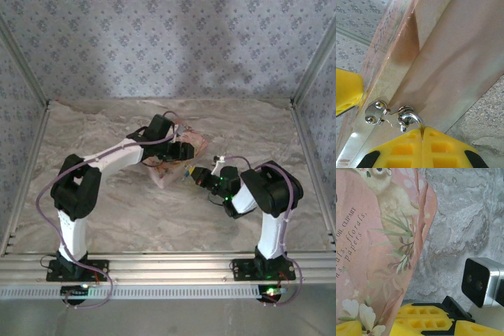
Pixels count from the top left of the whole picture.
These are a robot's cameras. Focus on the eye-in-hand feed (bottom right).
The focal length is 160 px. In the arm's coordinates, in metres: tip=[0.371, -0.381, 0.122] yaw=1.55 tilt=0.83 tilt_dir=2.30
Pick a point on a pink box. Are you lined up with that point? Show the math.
Pink box: pixel (341, 251)
Where the gripper would land if lowered straight down: (389, 323)
Offset right in the picture: about -0.033 m
Offset up in the picture: about 0.044 m
Picture right, in the arm's axes = (cos(yaw), sin(yaw)) = (cos(1.55), sin(1.55)) = (0.021, 1.000)
Picture up, in the arm's axes = (-sin(yaw), cos(yaw)) = (-1.000, 0.021)
Move = offset right * picture right + offset up * picture up = -0.033 * (0.021, 1.000) + 0.044 * (-1.000, 0.021) = (-0.045, -0.032) m
Target = tip + move = (0.371, -0.381) + (-0.045, -0.032) = (0.326, -0.413) m
Length of the move = sqrt((-0.045)^2 + (-0.032)^2) = 0.055 m
Lined up (within 0.02 m)? 0.055 >= 0.02, so no
